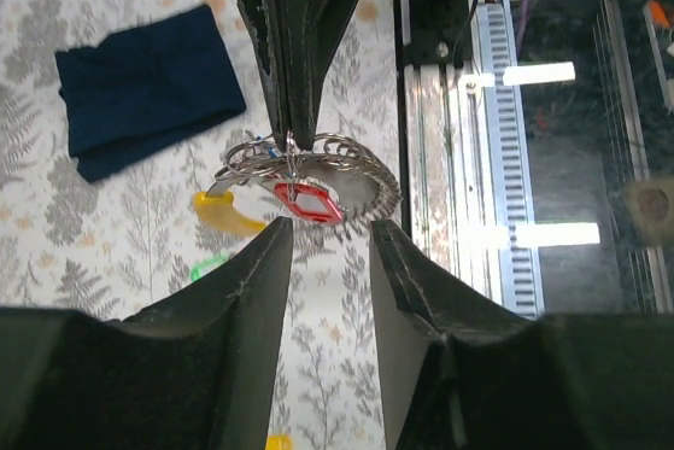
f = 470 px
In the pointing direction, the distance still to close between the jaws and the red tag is 1.2 in.
